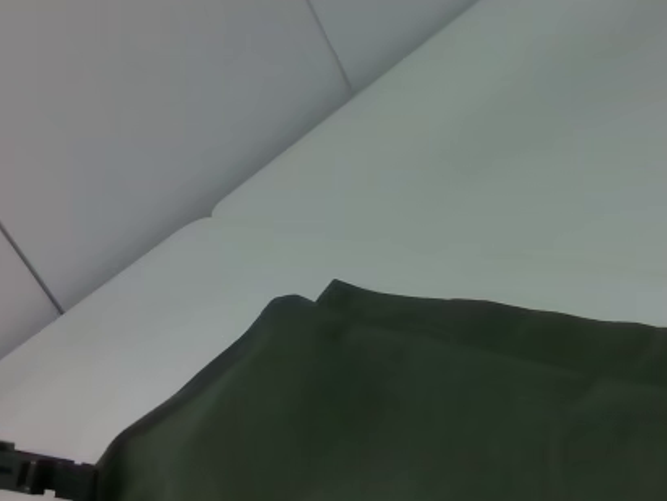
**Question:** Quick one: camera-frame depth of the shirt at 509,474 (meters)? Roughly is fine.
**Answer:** 0.44 m

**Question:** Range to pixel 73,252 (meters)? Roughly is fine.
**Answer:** 0.91 m

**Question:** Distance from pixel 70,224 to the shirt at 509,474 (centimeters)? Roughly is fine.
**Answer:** 58 cm

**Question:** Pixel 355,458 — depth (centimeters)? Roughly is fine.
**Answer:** 50 cm

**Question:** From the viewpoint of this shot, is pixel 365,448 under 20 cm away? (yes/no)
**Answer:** no

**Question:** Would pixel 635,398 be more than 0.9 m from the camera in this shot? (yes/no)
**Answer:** no

